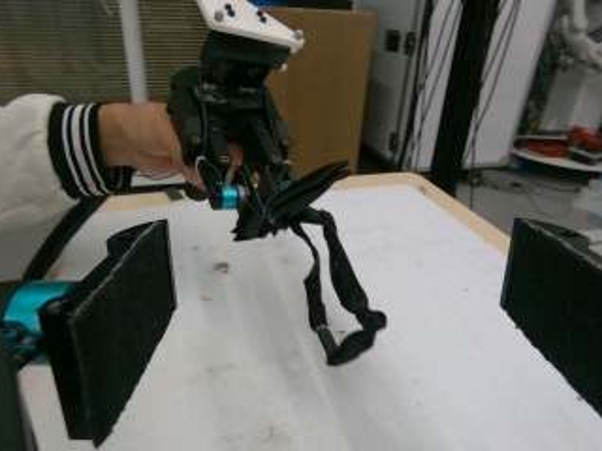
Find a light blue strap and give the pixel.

No light blue strap in view, so I can't say.

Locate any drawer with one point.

I can't find the drawer in this picture.

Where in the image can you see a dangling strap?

[339, 282]

